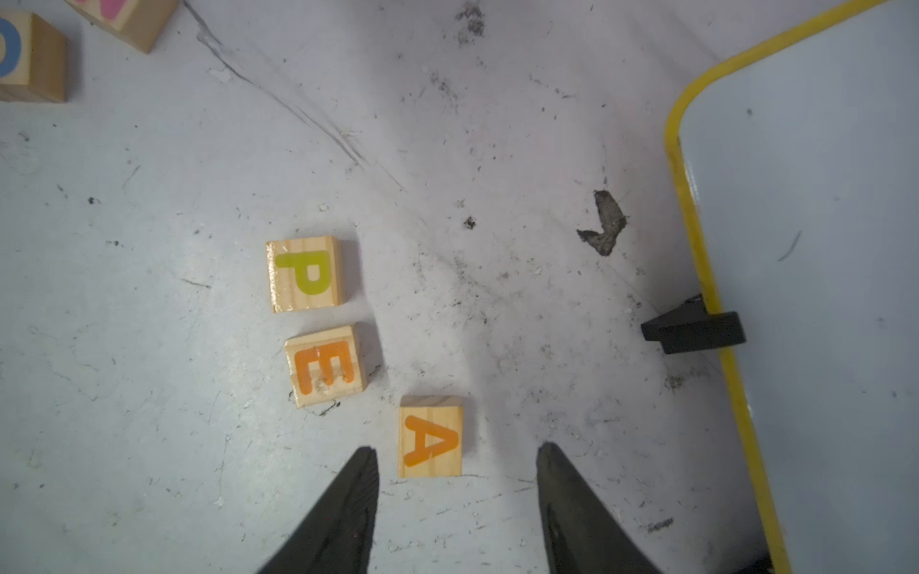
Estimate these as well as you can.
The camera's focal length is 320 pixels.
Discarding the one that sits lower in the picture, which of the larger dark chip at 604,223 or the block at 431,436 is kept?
the larger dark chip

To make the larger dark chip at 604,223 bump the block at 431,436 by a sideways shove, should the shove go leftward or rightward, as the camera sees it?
leftward

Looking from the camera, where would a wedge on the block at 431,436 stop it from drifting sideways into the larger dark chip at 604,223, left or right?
right

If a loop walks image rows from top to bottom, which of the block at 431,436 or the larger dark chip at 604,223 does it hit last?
the block

